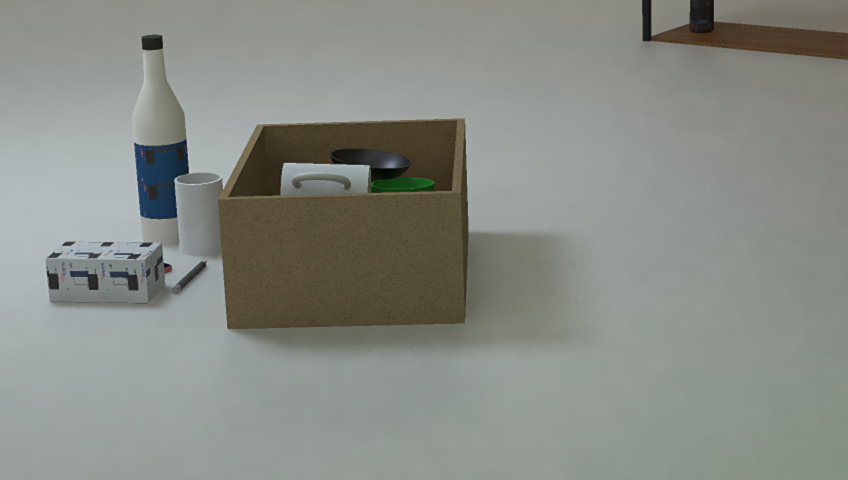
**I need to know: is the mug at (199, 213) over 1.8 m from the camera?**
Yes

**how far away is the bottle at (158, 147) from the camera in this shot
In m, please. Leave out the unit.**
2.65

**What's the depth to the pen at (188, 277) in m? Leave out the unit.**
2.51

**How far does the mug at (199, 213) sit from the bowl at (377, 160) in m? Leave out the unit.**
0.27

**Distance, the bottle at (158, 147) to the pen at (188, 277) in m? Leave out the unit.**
0.24

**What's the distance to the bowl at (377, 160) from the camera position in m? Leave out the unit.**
2.58

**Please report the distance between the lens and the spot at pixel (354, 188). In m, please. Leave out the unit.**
2.37

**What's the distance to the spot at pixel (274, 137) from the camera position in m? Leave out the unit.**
2.65

